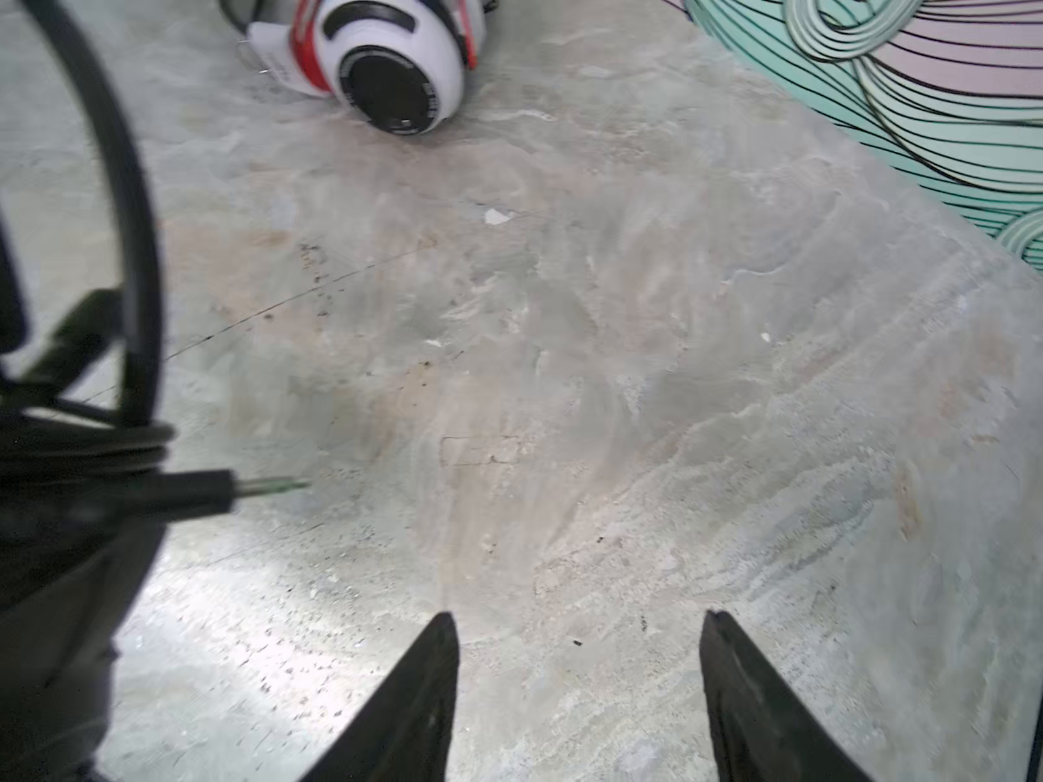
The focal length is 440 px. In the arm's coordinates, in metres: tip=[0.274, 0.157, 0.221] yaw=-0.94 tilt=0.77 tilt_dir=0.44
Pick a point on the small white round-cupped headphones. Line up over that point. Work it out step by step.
Small white round-cupped headphones: pixel (382, 53)
Spot straight below the gripper: (518, 558)
Error right in the image ~ -0.105 m
Error up in the image ~ 0.298 m
Image right, in the arm's axes = (cos(yaw), sin(yaw)) = (cos(-0.94), sin(-0.94)) = (0.590, -0.808)
Image up, in the arm's axes = (-sin(yaw), cos(yaw)) = (0.808, 0.590)
Move = error right * image right + error up * image up = -0.105 * (0.590, -0.808) + 0.298 * (0.808, 0.590) = (0.179, 0.261) m
Target = tip + move = (0.274, 0.157) + (0.179, 0.261) = (0.453, 0.418) m
Distance to move = sqrt(0.179**2 + 0.261**2) = 0.316 m
Lined up already (within 0.02 m)? 0.316 >= 0.02, so no
